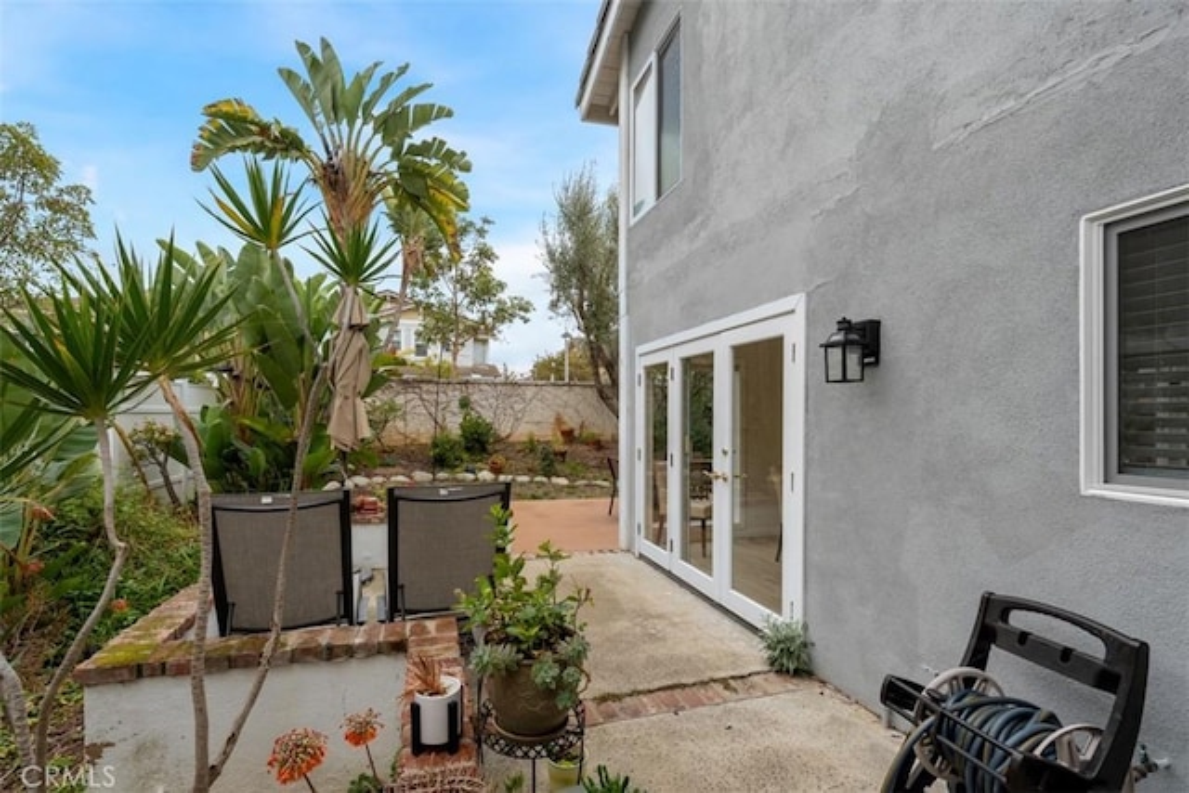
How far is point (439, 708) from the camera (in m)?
2.41
